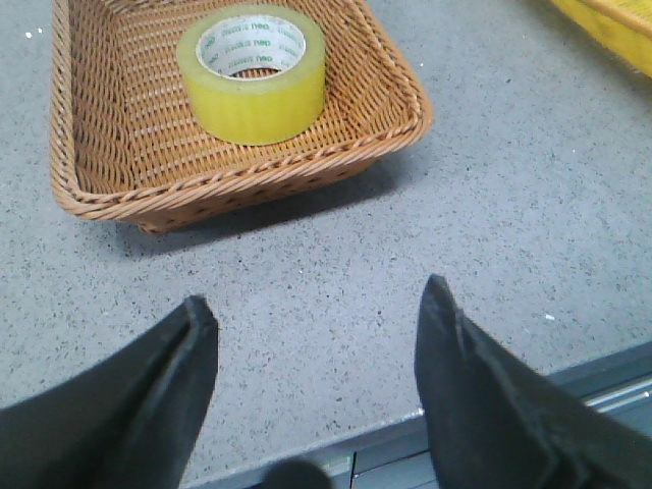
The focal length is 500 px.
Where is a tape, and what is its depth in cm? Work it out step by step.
Pixel: (266, 109)
Endpoints: (183, 75), (324, 75)
Apparent size = 324 − 183 = 141 px
Physical size ≈ 10.1 cm
Distance = focal length × physical size / apparent size = 500 × 10.1 / 141 = 35.8 cm
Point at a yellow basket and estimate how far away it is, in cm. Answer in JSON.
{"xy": [618, 22], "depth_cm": 40.0}
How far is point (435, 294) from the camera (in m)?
0.114
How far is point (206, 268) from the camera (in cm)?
33.8
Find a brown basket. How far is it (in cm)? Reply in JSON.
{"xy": [134, 160], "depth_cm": 38.5}
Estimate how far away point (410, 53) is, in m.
0.475
